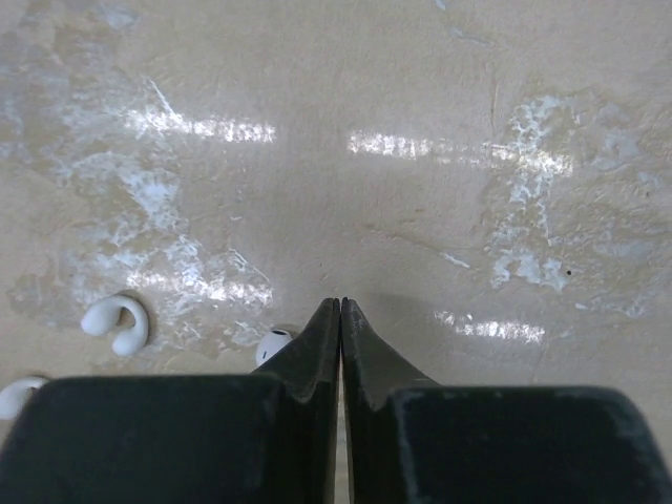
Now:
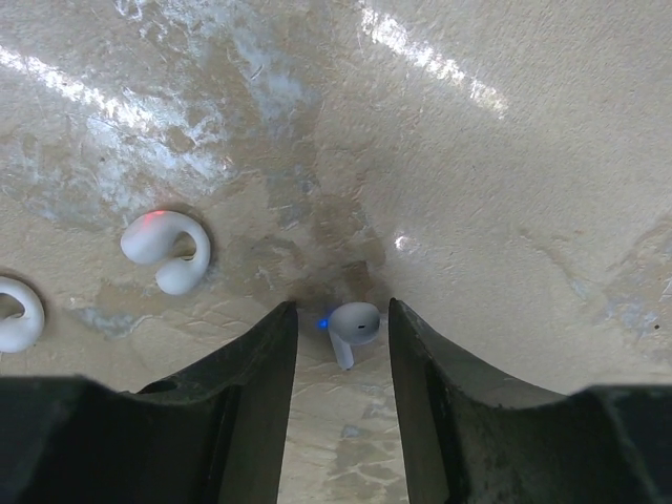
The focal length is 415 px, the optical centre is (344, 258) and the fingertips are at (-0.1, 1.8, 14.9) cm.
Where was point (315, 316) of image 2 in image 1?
[240, 352]
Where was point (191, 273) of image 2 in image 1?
[134, 336]
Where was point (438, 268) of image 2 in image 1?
[316, 280]
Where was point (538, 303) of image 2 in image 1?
[425, 285]
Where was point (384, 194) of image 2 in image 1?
[247, 236]
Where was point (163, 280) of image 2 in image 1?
[115, 346]
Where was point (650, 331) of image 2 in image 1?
[565, 278]
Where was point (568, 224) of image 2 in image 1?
[405, 206]
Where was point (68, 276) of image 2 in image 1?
[70, 366]
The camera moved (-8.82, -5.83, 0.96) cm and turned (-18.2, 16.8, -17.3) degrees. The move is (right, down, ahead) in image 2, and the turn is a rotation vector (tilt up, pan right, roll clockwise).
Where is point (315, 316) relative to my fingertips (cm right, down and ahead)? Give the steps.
Same point in image 1: (240, 352)
Lens distortion: small
Without the rotation = (240, 352) rotated by (18.2, -16.8, 17.3) degrees = (92, 163)
Shift in x = 92 - 315 = -223 px
Pixels from centre = 92 - 344 = -252 px
Depth = (focal length × move right - pixels from centre × move ahead) / shift = (415 × (-8.82) - (-252) × 0.96) / (-223) = (-3660.3 - (-241.92)) / (-223) = -3418.38 / (-223) = 15.3 cm
Right of the camera = (x - centre x) × depth / focal length = (315 - 344) × 15.3 / 415 = -1.1 cm
Down from the camera = (y - centre y) × depth / focal length = (316 - 258) × 15.3 / 415 = 2.1 cm
Offset = (right, down, depth) - fingertips = (-1.1, 2.1, 15.3) - (-0.1, 1.8, 14.9) = (-1.0, 0.3, 0.4) cm
Would closing now pinch that exact spot? yes
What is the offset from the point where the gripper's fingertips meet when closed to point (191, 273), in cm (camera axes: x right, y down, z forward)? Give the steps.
Same point in image 1: (134, 336)
Lens distortion: small
Without the rotation = (134, 336) rotated by (18.2, -16.8, 17.3) degrees = (-53, 101)
Shift in x = -53 - 191 = -244 px
Pixels from centre = -53 - 344 = -397 px
Depth = (focal length × move right - pixels from centre × move ahead) / shift = (415 × (-8.82) - (-397) × 0.96) / (-244) = (-3660.3 - (-381.12)) / (-244) = -3279.18 / (-244) = 13.4 cm
Right of the camera = (x - centre x) × depth / focal length = (191 - 344) × 13.4 / 415 = -4.9 cm
Down from the camera = (y - centre y) × depth / focal length = (273 - 258) × 13.4 / 415 = 0.5 cm
Offset = (right, down, depth) - fingertips = (-4.9, 0.5, 13.4) - (-0.1, 1.8, 14.9) = (-4.8, -1.3, -1.5) cm
Would closing now pinch that exact spot? no
